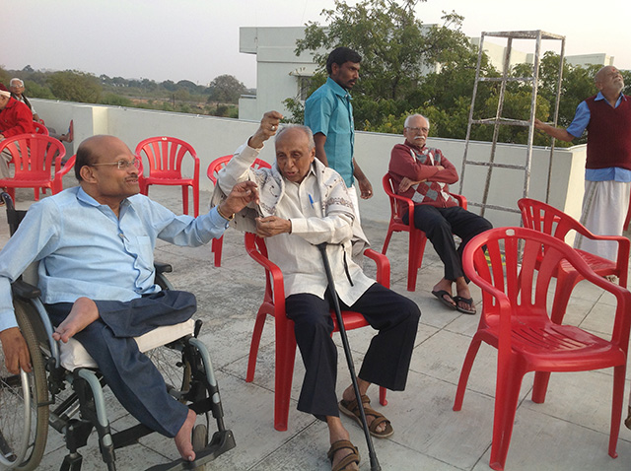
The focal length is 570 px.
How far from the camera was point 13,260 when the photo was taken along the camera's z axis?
181 cm

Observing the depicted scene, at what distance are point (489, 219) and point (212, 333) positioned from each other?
3361 mm

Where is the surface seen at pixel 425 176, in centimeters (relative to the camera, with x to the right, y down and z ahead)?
(78, -42, 406)

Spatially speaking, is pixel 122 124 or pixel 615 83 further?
pixel 122 124

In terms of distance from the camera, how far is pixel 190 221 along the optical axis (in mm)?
2307

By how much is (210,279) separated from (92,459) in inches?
85.1

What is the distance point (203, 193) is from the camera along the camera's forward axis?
749cm

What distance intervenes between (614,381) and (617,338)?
0.18 meters

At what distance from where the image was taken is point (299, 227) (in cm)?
235

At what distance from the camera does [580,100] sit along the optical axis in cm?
1403

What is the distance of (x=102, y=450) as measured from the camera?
5.46 ft

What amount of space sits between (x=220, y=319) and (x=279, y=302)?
1230mm

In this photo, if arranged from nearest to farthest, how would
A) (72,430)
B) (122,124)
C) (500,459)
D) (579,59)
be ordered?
(72,430), (500,459), (122,124), (579,59)

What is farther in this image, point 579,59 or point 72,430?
point 579,59

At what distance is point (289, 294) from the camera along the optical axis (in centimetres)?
238

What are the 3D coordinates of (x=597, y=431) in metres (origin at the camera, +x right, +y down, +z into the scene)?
(1.19, 0.82, 2.41)

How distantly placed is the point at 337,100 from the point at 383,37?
11.0m

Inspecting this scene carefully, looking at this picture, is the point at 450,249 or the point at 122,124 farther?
the point at 122,124

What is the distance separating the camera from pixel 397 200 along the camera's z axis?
423 centimetres

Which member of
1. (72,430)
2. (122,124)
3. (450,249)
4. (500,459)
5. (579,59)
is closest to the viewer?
(72,430)

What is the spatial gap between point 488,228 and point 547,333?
5.52ft

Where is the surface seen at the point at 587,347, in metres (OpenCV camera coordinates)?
(1.03, 0.43, 2.18)

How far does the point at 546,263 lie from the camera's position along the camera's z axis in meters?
2.46
